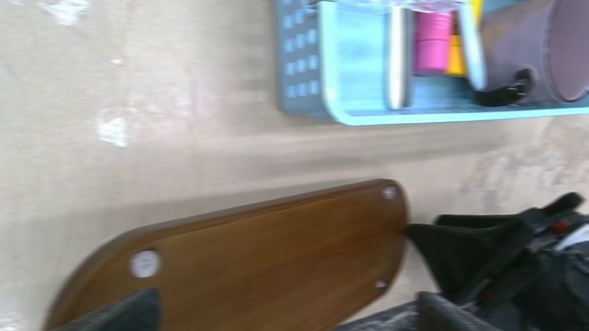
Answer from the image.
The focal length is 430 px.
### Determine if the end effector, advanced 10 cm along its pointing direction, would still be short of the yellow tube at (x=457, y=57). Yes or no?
yes

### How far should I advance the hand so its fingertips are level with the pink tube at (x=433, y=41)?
25.5 cm

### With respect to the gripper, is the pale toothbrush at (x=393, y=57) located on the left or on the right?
right

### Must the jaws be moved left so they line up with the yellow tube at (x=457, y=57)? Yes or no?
no

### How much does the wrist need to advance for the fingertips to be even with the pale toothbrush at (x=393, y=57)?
25.1 cm

